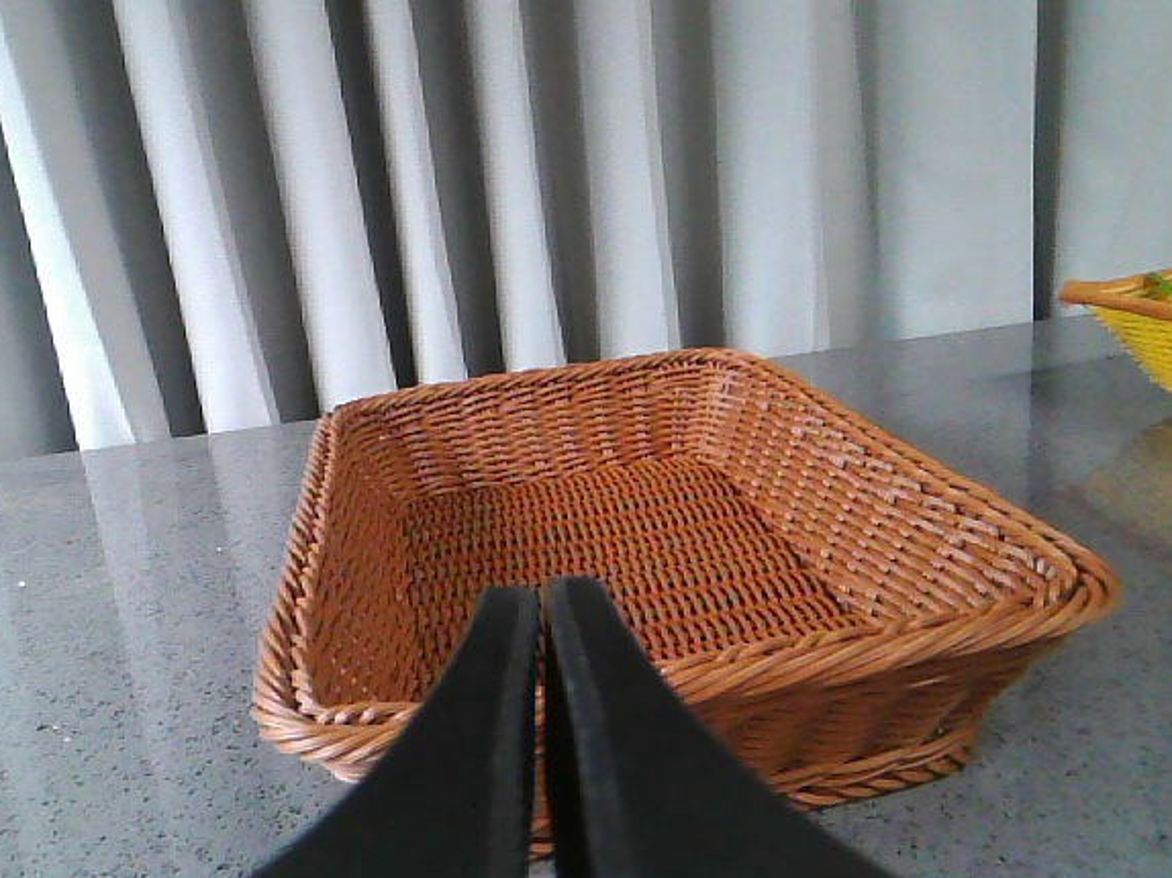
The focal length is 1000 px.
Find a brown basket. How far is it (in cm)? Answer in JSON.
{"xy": [827, 593], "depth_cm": 40.0}
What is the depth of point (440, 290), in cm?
74.9
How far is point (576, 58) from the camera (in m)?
0.725
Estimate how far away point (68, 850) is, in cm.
31.3
